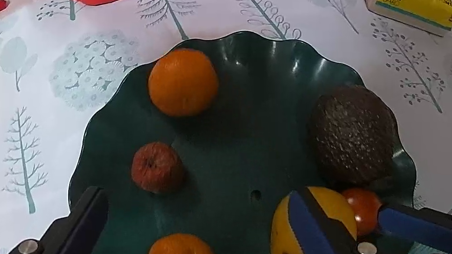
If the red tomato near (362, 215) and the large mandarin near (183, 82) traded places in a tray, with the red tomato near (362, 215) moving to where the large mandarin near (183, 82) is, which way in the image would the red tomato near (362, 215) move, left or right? Left.
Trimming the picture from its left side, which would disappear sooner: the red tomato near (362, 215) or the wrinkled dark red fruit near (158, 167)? The wrinkled dark red fruit.
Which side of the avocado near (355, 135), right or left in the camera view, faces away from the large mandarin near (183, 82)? Right.
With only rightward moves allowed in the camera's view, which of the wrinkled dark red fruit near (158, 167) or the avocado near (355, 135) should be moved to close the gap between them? The wrinkled dark red fruit.
